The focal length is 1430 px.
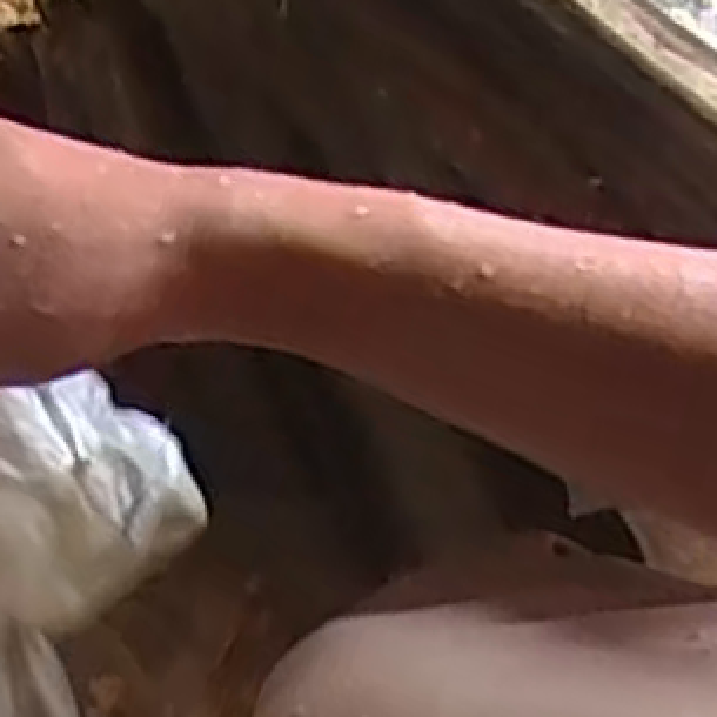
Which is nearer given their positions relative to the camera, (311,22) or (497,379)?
(497,379)

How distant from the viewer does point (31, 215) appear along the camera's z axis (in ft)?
1.07

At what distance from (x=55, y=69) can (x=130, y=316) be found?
2.439ft

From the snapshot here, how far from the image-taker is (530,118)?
50.2 cm

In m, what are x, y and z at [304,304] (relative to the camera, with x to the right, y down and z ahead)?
(-0.013, -0.013, 0.341)

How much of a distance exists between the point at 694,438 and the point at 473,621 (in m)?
0.14

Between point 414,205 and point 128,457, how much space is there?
14.7cm

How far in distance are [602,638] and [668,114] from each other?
0.548 feet

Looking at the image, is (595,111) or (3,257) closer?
(3,257)

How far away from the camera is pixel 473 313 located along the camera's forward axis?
0.34m

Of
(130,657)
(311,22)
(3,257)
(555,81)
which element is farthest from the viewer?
(130,657)

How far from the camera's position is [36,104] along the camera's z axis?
1058 millimetres

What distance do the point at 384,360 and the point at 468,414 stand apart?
0.085 feet

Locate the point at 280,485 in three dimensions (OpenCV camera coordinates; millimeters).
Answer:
(-38, 62, 701)

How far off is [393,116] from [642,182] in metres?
0.10

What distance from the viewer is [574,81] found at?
48.6 cm

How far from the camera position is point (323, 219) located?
13.02 inches

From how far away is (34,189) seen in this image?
331 millimetres

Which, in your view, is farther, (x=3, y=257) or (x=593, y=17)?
(x=593, y=17)

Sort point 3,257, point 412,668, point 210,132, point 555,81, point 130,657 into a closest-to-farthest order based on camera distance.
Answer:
point 3,257 < point 412,668 < point 555,81 < point 130,657 < point 210,132

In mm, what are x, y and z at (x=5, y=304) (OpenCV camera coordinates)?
(-81, -12, 325)

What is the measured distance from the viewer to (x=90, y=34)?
3.236ft

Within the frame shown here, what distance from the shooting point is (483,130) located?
1.694 ft
